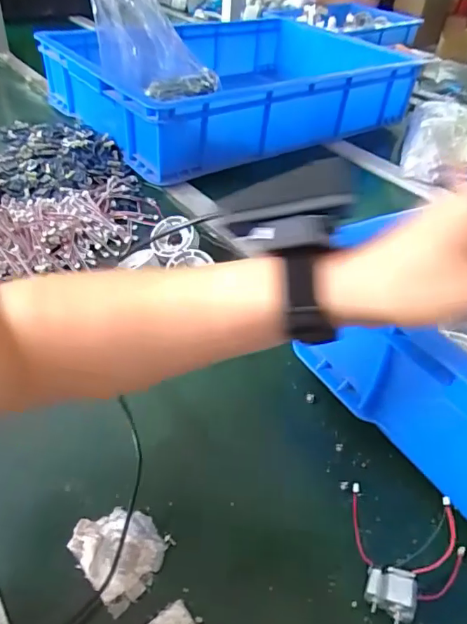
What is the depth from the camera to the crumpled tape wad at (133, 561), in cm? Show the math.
Edges: (81, 519), (137, 600)
True span across the view ≈ 7.0 cm
Span in the image = √((137 - 81)² + (600 - 519)²) = 98 px
Focal length ≈ 480 px
Depth = focal length × true span / span in the image = 480 × 7.0 / 98 = 34.3 cm
